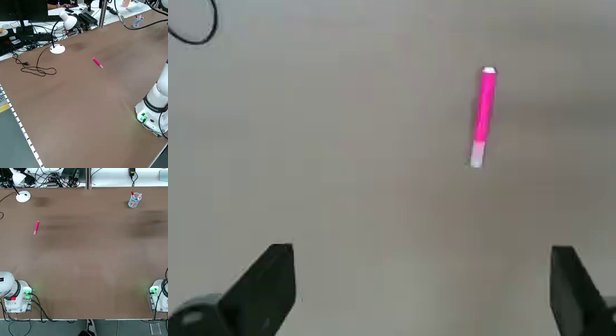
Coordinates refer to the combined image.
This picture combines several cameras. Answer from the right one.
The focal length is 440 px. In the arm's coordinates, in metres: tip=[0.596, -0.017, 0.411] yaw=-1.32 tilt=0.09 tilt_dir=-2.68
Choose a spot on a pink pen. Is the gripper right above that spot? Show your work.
Pink pen: pixel (484, 116)
Spot straight below the gripper: (440, 79)
Error right in the picture ≈ 0.055 m
Error up in the picture ≈ -0.047 m
Picture right, in the arm's axes = (cos(yaw), sin(yaw)) = (cos(-1.32), sin(-1.32)) = (0.248, -0.969)
Picture up, in the arm's axes = (-sin(yaw), cos(yaw)) = (0.969, 0.248)
Move = error right * picture right + error up * picture up = 0.055 * (0.248, -0.969) + (-0.047) * (0.969, 0.248) = (-0.032, -0.065) m
Goal = tip + move = (0.596, -0.017) + (-0.032, -0.065) = (0.564, -0.082) m
Distance to move = sqrt((-0.032)^2 + (-0.065)^2) = 0.072 m
Lined up (within 0.02 m)? 0.072 >= 0.02, so no
